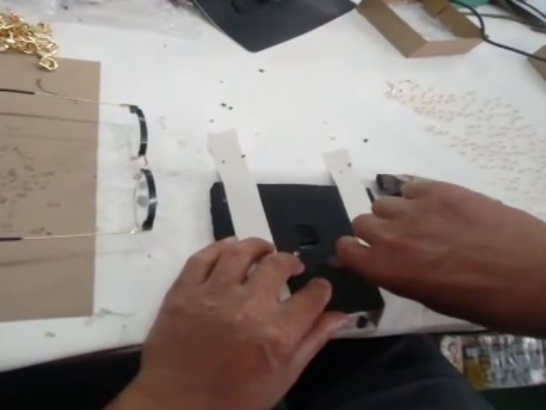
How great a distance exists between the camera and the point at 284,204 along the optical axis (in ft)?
1.255

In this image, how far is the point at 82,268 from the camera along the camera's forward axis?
303mm

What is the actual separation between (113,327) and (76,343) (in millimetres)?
24

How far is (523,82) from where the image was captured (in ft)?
2.335

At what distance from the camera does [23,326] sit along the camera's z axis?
27.1 centimetres

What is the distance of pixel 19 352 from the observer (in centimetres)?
26.3

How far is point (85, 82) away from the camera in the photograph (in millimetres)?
376

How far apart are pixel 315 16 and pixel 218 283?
1.661ft

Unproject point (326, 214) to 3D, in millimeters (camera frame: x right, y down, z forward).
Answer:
(43, 8, 392)

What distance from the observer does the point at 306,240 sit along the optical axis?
37.3 centimetres

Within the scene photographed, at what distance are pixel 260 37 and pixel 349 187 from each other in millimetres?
276

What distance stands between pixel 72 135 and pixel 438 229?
0.283 meters

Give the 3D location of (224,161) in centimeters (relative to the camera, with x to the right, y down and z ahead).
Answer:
(-4.3, -5.1, 38.3)

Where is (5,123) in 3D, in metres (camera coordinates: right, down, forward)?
(-0.217, -0.086, 0.327)

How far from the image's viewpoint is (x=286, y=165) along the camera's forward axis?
16.22 inches

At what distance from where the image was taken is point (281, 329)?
10.61 inches

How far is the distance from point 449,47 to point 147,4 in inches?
18.78
